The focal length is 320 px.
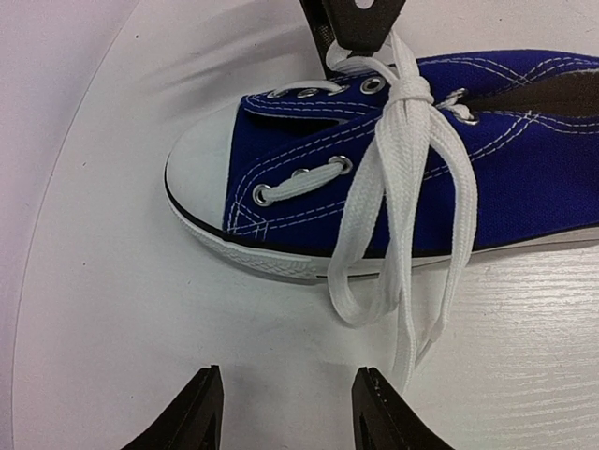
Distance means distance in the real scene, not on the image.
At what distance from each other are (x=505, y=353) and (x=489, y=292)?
0.089 feet

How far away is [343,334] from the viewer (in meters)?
0.135

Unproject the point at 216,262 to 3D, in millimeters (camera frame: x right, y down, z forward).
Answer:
(-42, 25, 176)

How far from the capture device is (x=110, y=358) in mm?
190

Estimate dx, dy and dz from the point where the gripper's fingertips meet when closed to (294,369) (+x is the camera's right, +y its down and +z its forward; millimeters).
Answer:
(1, 18, 44)

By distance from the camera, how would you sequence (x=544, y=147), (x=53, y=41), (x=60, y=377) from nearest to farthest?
(x=544, y=147)
(x=60, y=377)
(x=53, y=41)

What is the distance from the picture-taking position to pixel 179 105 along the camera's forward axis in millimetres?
246

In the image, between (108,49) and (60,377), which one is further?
(108,49)

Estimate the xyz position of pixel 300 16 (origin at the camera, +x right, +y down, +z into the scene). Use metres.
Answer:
(0.008, -0.163, 0.222)

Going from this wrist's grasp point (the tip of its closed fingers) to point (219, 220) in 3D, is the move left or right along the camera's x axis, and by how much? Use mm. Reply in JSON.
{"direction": "left", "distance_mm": 32}

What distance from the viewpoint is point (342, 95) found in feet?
0.363

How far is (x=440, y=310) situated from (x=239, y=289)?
3.95 inches

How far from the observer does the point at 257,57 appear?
0.732 feet

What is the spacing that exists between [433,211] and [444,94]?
4.1 cm

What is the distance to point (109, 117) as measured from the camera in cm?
30.3

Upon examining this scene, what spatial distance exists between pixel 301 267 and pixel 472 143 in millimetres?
81

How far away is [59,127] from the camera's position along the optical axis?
37.4 centimetres

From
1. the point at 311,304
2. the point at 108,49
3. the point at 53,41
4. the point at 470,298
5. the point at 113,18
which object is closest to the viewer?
the point at 470,298

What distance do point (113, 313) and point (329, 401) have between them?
165mm

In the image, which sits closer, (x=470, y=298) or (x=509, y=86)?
(x=509, y=86)

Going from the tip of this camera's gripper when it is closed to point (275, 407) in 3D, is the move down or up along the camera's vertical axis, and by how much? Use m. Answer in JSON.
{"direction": "down", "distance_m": 0.038}

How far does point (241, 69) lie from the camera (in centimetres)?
22.7

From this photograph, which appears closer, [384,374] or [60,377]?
[384,374]

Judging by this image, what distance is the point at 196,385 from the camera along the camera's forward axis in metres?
0.078

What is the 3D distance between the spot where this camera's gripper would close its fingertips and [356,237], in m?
0.050

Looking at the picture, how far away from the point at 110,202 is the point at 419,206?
243 millimetres

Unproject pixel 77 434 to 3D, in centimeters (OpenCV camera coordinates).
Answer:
(-18.0, 18.1, 18.4)
